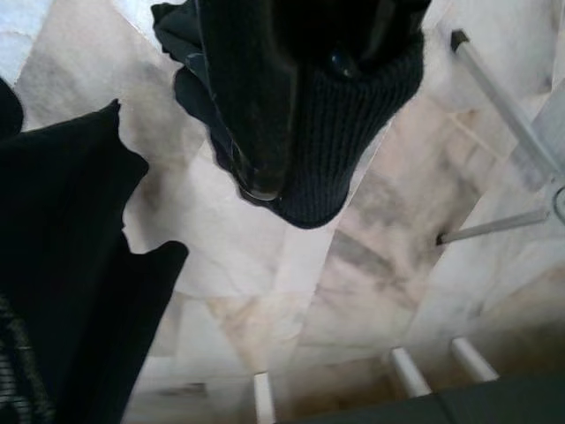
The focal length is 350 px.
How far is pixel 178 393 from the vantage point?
95.6 centimetres

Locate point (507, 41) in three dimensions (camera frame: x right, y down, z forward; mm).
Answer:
(450, -340, 709)

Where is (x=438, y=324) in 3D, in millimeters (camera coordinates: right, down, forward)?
(450, 322, 1019)

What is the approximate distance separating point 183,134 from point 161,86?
9.2cm

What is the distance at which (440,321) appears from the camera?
3.332 feet

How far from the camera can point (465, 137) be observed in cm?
79.5

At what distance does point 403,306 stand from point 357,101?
0.981 metres

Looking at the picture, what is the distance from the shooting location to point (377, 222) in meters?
0.848

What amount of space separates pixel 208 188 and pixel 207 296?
27.5 cm

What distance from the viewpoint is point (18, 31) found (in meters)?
0.570

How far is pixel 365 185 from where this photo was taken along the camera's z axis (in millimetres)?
802

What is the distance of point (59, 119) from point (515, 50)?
2.909 feet

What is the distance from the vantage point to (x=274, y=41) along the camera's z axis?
73 mm

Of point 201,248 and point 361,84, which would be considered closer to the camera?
point 361,84

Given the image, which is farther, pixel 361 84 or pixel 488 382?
pixel 488 382

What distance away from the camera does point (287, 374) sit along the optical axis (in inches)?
39.24

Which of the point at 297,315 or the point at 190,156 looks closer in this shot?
the point at 190,156
